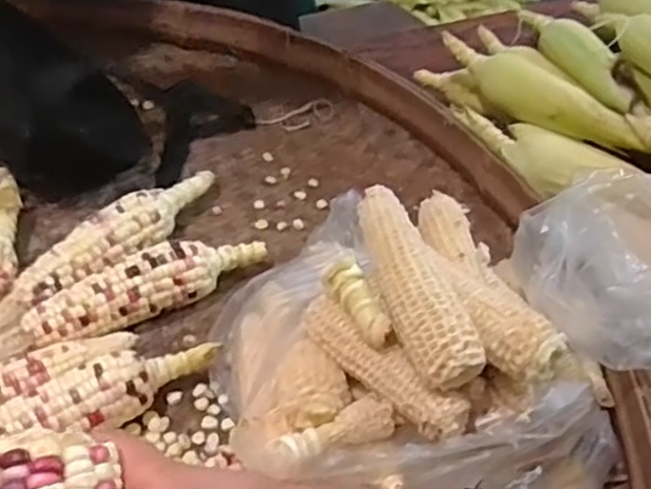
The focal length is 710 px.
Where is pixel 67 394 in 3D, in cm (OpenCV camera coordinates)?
(-16.3, 9.7, 47.3)

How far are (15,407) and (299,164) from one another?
376 mm

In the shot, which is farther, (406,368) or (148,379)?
(148,379)

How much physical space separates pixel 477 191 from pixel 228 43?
1.139 ft

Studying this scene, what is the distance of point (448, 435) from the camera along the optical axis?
367mm

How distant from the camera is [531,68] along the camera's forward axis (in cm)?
71.3

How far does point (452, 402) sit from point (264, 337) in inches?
5.90

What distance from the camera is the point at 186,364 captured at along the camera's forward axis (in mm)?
518

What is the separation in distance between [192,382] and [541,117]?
1.449 ft

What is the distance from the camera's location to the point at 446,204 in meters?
0.497

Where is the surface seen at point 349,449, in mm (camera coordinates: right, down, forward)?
(13, 111, 380)

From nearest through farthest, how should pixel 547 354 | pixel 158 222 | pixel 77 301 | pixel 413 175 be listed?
pixel 547 354 < pixel 77 301 < pixel 158 222 < pixel 413 175

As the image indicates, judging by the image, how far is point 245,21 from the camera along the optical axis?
32.40 inches

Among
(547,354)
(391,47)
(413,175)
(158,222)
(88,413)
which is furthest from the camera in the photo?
(391,47)

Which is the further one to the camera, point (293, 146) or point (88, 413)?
point (293, 146)

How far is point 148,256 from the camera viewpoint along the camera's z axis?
572mm

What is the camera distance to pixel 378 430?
1.250 feet

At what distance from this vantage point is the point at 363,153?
2.452 ft

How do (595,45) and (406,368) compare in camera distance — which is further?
(595,45)

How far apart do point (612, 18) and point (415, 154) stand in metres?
0.365

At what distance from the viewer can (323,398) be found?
0.392m

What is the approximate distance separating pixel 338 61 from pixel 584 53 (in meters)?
0.291

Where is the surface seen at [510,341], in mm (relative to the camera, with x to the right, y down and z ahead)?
(98, 52, 366)
